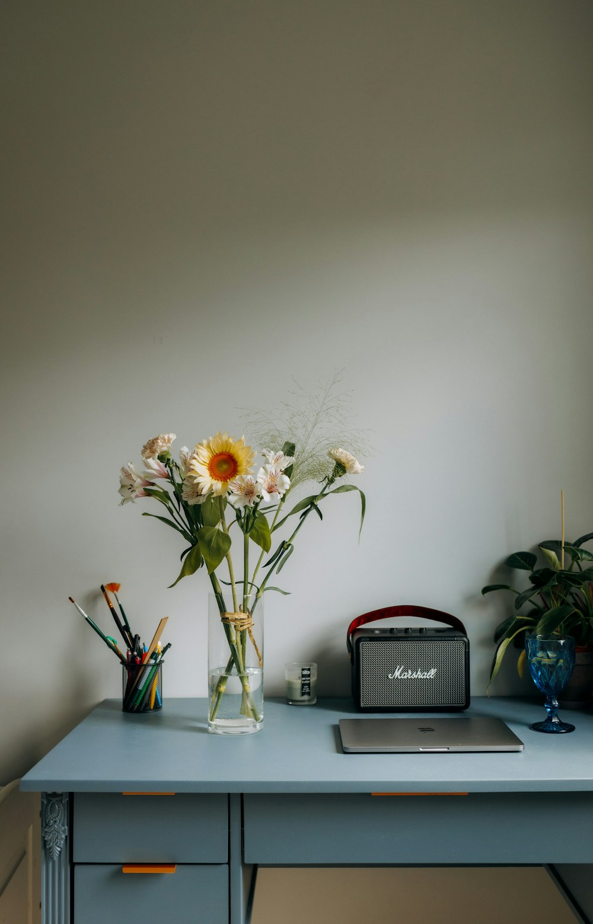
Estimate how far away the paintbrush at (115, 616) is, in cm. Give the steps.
Edge pixels: (103, 585), (131, 650)
True size parallel to the image plane ≈ 16.5 cm
Apparent size = sqrt((131 - 103)^2 + (650 - 585)^2) = 71 px
Focal length ≈ 690 px
Distance = focal length * true size / apparent size = 690 * 16.5 / 71 = 160.4 cm
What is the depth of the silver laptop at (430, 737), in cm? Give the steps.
Edge pixels: (339, 733), (515, 734)
True size parallel to the image plane ≈ 34.0 cm
Apparent size = sqrt((515 - 339)^2 + (734 - 733)^2) = 176 px
Distance = focal length * true size / apparent size = 690 * 34.0 / 176 = 133.3 cm
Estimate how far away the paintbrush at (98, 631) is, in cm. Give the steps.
Edge pixels: (70, 596), (126, 661)
True size parallel to the image plane ≈ 19.7 cm
Apparent size = sqrt((126 - 70)^2 + (661 - 596)^2) = 86 px
Distance = focal length * true size / apparent size = 690 * 19.7 / 86 = 158.1 cm
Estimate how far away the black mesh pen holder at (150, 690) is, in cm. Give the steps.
Edge pixels: (138, 669), (138, 714)
True size parallel to the image plane ≈ 10.1 cm
Apparent size = 714 - 669 = 45 px
Distance = focal length * true size / apparent size = 690 * 10.1 / 45 = 154.9 cm
